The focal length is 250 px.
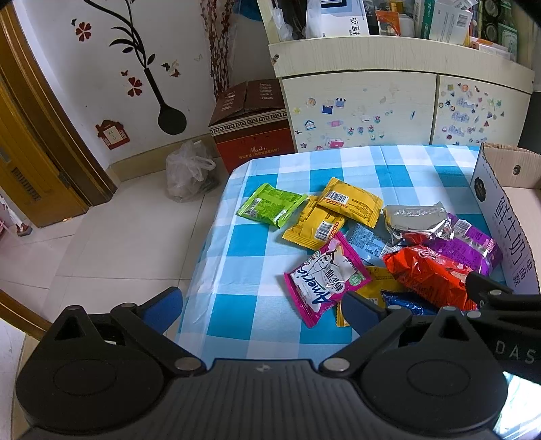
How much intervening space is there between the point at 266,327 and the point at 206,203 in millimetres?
662

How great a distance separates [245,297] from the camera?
293 mm

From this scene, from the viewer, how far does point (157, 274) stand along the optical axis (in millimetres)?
721

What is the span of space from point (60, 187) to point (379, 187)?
1.376 meters

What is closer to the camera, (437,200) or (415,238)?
(415,238)

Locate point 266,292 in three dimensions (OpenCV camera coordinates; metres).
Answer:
(0.004, 0.070, 0.290)

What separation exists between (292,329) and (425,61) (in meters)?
0.431

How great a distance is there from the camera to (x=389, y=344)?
2.71 inches

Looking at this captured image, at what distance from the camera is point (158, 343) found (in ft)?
0.225

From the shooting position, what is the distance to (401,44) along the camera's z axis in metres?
0.252

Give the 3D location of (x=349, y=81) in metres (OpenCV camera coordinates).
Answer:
(0.133, -0.234, 0.322)

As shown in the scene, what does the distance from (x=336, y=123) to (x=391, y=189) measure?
146 millimetres

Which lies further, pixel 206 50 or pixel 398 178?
pixel 206 50

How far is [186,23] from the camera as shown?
23.15 inches

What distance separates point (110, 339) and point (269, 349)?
195mm

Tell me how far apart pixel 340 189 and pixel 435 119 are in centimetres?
25.0

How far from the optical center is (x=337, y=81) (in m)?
0.326

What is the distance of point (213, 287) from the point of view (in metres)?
0.311

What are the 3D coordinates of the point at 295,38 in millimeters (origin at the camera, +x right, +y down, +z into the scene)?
(49, -295, 298)

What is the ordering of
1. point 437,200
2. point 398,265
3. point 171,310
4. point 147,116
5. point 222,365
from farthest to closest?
point 147,116 > point 437,200 > point 398,265 > point 171,310 > point 222,365

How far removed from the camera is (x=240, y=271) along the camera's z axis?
0.319m

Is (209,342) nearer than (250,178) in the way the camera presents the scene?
Yes

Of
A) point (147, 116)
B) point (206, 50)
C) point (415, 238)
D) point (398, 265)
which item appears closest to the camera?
point (398, 265)
